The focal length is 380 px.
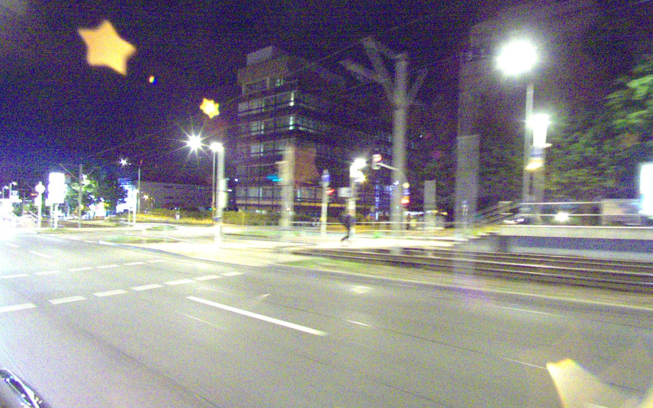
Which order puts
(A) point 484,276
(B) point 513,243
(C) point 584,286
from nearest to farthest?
(C) point 584,286
(A) point 484,276
(B) point 513,243

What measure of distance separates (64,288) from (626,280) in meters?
11.8

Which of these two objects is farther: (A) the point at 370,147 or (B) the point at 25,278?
(A) the point at 370,147

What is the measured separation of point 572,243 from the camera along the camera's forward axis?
1341cm

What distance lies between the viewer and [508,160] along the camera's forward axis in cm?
3343

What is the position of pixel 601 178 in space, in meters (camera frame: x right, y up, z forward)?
(20.35, 1.81, 27.81)

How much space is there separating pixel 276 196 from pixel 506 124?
129 feet

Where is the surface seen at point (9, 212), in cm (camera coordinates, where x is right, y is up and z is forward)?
(-3884, -105, 4770)

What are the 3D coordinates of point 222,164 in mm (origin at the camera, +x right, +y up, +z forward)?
(-4235, 1564, 15754)

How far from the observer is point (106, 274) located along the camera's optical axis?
9.25 meters

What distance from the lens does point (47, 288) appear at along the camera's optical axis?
7.76 m

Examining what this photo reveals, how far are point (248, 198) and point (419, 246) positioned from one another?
54401 mm

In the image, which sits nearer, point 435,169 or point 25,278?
point 25,278

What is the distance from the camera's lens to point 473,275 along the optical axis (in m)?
8.88

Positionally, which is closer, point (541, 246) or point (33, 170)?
point (541, 246)

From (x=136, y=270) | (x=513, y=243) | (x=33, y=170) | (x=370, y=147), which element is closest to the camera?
(x=136, y=270)

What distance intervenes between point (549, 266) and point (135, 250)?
1460cm

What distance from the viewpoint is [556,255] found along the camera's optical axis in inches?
537

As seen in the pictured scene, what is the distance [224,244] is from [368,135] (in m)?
63.1

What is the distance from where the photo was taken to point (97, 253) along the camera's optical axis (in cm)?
1422

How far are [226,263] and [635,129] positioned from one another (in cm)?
2635

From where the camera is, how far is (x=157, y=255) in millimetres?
13333

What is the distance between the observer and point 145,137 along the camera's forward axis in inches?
1032
